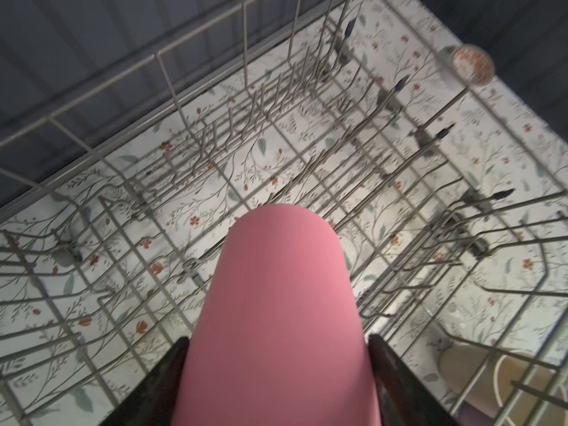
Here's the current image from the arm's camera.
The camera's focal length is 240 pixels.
(1) How far is point column 278, row 149 from point column 66, row 407 (millimetres)? Roughly is fine. Digits only.
Solution: 433
(2) Say which is nearer to the lens: point column 524, row 121 or point column 113, row 24.
Solution: point column 113, row 24
(3) Can you tell if point column 445, row 345 is closer to the camera than point column 241, row 281?
Solution: No.
